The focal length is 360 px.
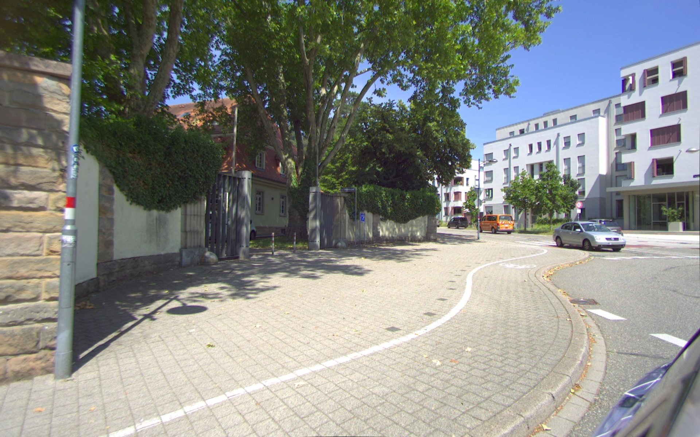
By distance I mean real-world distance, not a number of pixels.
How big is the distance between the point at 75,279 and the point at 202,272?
336 cm

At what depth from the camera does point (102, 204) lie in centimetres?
691

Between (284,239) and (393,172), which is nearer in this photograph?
(284,239)

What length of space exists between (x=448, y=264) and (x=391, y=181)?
17.3m

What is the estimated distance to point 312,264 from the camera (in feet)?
36.2

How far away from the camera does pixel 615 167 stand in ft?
147

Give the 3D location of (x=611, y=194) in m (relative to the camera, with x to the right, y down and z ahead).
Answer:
(33.20, -2.38, 45.10)

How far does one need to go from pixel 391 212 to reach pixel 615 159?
38.3 m

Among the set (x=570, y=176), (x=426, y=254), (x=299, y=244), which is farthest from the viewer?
(x=570, y=176)

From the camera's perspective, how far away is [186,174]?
9730mm

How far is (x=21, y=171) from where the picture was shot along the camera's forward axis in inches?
129

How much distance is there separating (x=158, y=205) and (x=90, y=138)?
2851mm

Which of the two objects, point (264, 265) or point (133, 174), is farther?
point (264, 265)

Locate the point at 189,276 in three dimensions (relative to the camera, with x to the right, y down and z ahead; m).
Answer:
(-3.65, 1.39, 8.44)

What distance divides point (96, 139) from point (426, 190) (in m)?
20.2

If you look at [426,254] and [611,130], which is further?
[611,130]

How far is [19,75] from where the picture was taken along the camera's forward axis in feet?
10.8

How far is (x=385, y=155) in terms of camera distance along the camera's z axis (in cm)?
2742

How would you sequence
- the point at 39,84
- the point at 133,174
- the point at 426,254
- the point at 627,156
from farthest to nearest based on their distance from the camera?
the point at 627,156
the point at 426,254
the point at 133,174
the point at 39,84

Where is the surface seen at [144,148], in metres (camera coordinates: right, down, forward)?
(-4.61, -1.47, 8.33)

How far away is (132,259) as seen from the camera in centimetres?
804

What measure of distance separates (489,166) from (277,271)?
57.4m

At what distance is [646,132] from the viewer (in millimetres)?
35496
